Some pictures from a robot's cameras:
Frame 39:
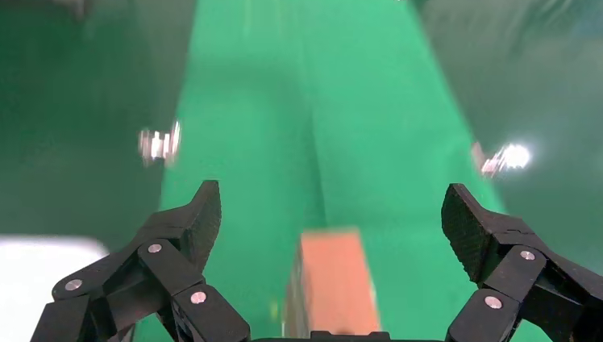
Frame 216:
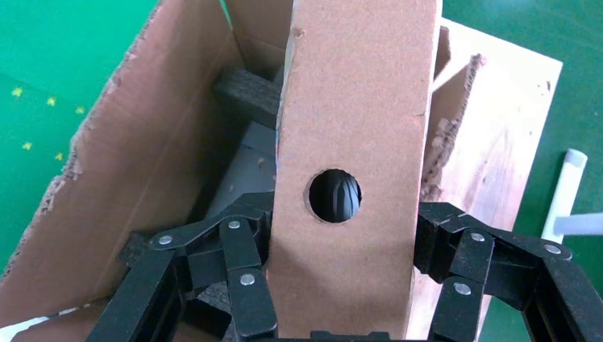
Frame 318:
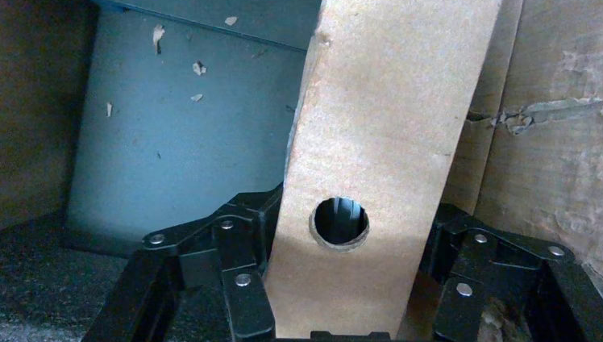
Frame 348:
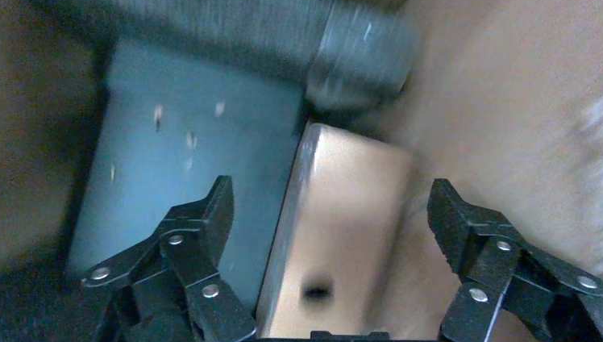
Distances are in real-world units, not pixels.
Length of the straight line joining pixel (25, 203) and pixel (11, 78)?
~92mm
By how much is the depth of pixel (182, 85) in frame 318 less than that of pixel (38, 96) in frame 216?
315mm
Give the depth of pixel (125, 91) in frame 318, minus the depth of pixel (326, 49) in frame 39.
-599mm
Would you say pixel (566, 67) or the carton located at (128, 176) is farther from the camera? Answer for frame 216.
Pixel (566, 67)
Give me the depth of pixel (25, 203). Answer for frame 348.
~268mm
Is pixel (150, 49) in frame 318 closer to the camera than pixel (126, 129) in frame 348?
Yes
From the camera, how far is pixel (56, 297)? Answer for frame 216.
~357mm
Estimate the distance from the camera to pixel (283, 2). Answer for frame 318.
~214mm
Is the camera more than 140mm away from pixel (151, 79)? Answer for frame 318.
Yes
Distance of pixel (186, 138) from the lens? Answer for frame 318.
~234mm
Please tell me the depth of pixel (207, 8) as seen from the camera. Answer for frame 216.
~406mm
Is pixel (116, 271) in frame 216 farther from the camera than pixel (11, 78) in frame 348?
Yes
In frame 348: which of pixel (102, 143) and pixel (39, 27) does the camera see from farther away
Pixel (102, 143)
